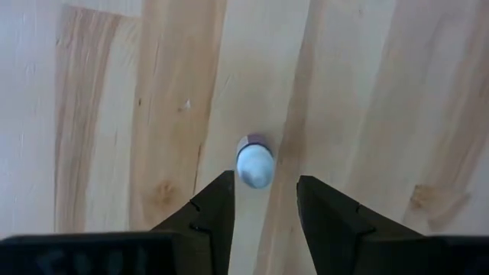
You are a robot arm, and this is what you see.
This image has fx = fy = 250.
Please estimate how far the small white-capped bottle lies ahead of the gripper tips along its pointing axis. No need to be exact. 1 centimetre
